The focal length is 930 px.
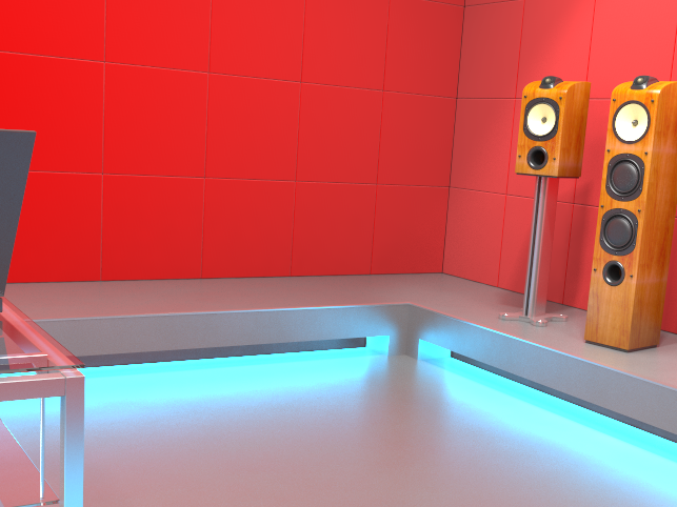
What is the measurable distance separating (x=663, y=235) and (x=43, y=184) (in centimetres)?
266

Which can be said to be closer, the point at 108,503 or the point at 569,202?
the point at 108,503

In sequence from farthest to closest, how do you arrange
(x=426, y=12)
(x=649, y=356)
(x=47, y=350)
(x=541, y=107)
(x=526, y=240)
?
(x=426, y=12) > (x=526, y=240) > (x=541, y=107) > (x=649, y=356) > (x=47, y=350)

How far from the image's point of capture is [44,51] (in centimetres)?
416

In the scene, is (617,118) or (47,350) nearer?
(47,350)

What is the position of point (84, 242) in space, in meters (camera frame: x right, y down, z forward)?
(-1.17, -0.05, 4.36)

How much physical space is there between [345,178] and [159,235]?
1.07 metres

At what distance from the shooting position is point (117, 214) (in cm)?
442

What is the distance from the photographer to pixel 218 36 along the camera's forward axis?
4552 millimetres

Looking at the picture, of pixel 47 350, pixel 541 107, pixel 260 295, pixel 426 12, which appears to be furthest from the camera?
pixel 426 12

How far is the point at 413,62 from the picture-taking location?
5.13 meters

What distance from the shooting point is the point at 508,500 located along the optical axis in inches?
104

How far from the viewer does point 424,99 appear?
5.21 metres

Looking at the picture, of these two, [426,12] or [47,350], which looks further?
[426,12]

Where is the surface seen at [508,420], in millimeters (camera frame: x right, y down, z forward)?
(632, 621, 3428)

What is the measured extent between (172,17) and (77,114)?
2.09 feet

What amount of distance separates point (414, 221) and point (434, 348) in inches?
44.6

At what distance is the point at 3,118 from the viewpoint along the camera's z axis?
4.11 metres

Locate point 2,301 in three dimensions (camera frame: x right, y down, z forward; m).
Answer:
(-0.56, 0.08, 1.57)

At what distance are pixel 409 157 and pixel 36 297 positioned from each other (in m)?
2.20

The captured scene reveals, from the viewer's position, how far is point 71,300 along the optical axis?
3915 mm

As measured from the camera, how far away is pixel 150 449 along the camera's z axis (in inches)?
114

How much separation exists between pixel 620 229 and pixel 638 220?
80mm
